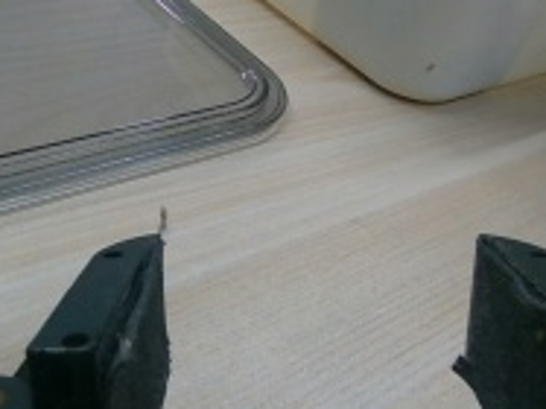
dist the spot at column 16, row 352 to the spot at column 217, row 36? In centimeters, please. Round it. 17 cm
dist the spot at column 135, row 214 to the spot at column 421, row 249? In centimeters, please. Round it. 9 cm
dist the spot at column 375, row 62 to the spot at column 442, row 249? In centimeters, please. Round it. 10 cm
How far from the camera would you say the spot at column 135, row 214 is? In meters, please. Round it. 0.18 m
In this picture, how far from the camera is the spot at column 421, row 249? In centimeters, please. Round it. 19 cm
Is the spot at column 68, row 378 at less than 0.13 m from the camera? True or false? true
